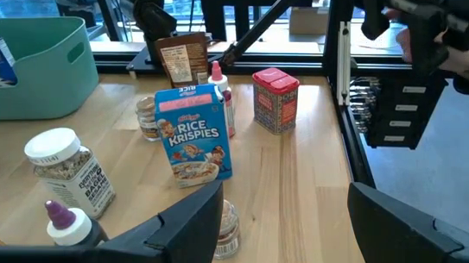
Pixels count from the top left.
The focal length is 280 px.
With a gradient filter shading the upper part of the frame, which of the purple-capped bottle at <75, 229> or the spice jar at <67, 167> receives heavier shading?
the spice jar

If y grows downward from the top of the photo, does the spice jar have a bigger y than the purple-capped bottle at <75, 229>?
no

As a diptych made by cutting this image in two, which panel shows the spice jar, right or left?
left

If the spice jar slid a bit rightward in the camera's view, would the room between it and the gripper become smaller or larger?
smaller

